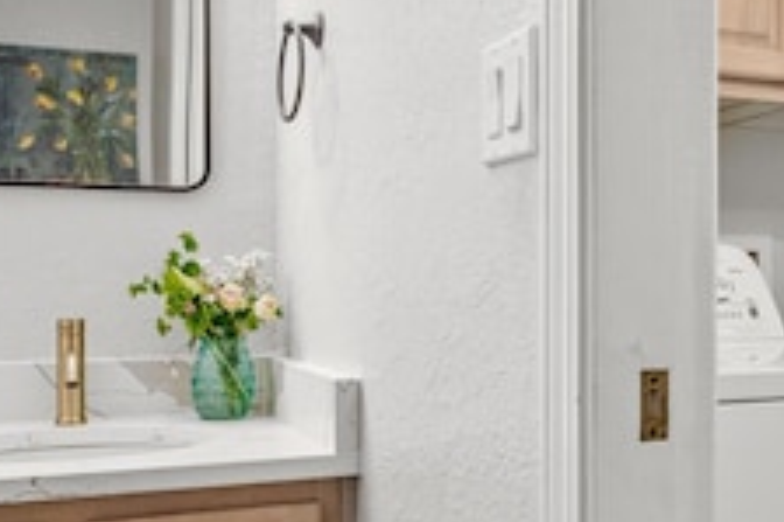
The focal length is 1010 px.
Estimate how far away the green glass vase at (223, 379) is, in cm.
186.6
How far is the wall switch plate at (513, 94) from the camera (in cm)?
100.0
